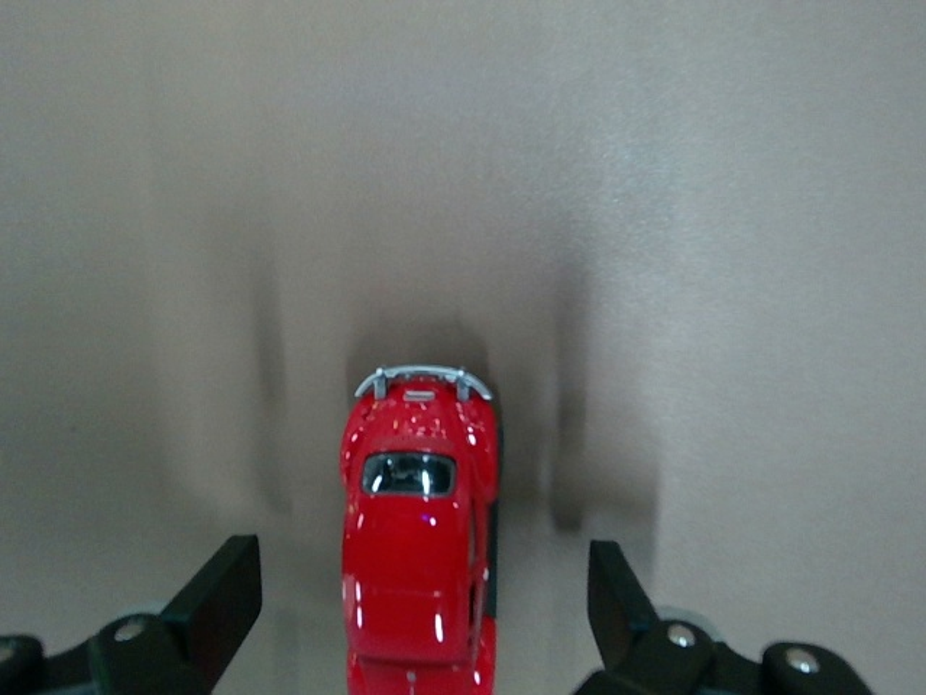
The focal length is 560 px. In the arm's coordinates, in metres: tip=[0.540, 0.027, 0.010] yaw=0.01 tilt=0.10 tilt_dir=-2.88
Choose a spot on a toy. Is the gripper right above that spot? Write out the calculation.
Toy: pixel (418, 521)
Where the gripper would land: (429, 553)
Offset right in the picture ≈ 0.002 m
Offset up in the picture ≈ 0.022 m
Picture right, in the arm's axes = (cos(yaw), sin(yaw)) = (cos(0.01), sin(0.01)) = (1.000, 0.010)
Picture up, in the arm's axes = (-sin(yaw), cos(yaw)) = (-0.010, 1.000)
Move = offset right · picture right + offset up · picture up = 0.002 · (1.000, 0.010) + 0.022 · (-0.010, 1.000) = (0.002, 0.022) m
New position = tip + move = (0.540, 0.027) + (0.002, 0.022) = (0.542, 0.049) m
Distance to move = √(0.002² + 0.022²) = 0.022 m
Lined up (within 0.02 m)? 0.022 ≥ 0.02, so no
